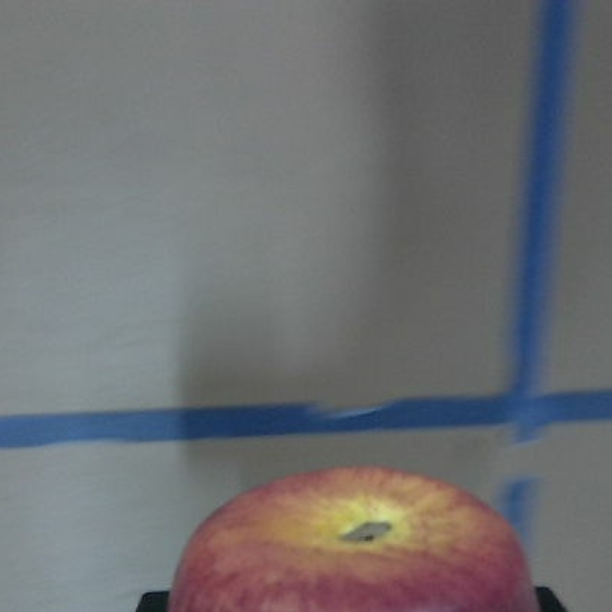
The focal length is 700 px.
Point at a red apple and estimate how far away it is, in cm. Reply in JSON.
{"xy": [343, 596], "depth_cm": 11.5}
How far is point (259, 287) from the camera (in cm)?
20.9
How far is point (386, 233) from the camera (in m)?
0.208
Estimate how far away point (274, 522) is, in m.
0.135
